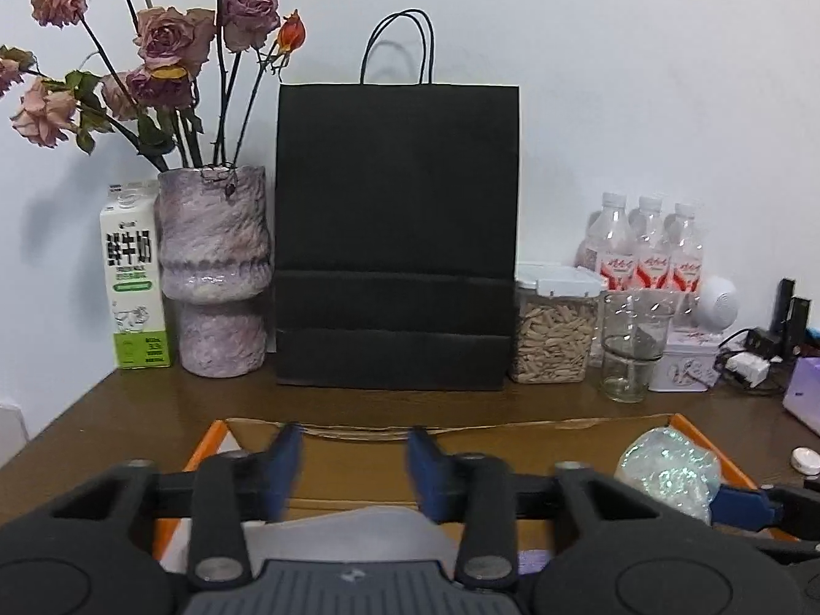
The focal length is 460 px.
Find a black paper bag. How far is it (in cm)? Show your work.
Location: (397, 184)
Edges: (276, 231), (515, 238)
Size in pixels = √((515 - 276)² + (238 - 231)²) = 239 px
Physical size ≈ 25.2 cm
Distance from the camera = focal length × physical size / size in pixels = 460 × 25.2 / 239 = 48.5 cm
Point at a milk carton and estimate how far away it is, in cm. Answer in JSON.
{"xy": [128, 226], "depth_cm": 49.8}
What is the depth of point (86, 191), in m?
0.587
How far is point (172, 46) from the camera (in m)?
0.328
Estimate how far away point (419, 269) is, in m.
0.475
